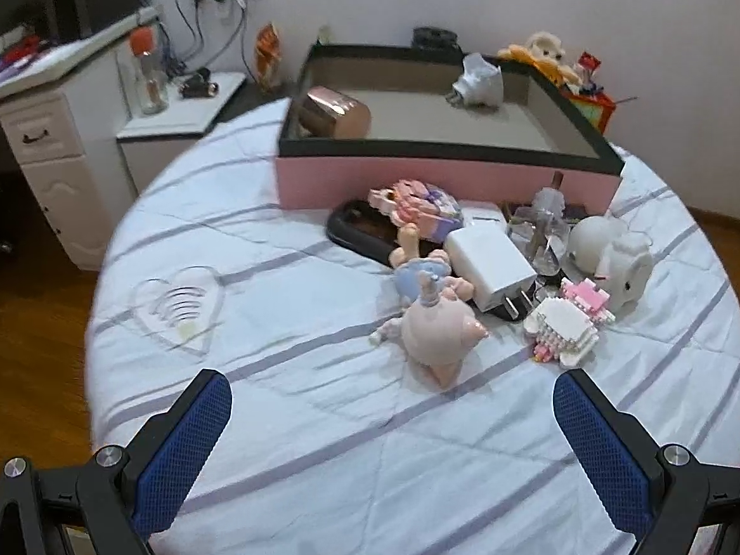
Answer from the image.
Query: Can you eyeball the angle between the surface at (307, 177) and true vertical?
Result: about 5°
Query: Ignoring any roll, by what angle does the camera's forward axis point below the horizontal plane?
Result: about 51°
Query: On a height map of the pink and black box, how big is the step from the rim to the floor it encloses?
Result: about 0.05 m
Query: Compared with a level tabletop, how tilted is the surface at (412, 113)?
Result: about 0°
